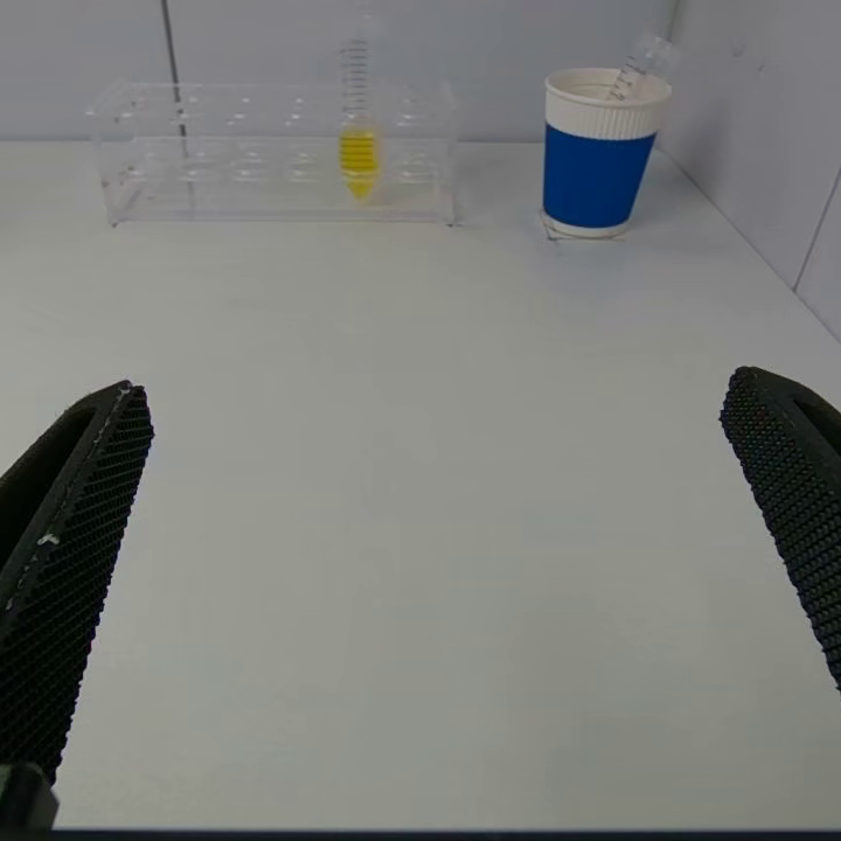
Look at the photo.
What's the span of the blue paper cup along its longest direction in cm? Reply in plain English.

The longest measurement of the blue paper cup is around 10.9 centimeters.

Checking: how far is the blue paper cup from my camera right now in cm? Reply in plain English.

The blue paper cup is at a depth of 45.4 centimeters.

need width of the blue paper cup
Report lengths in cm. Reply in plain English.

To fit around the blue paper cup, the fingers should spread 6.3 centimeters.

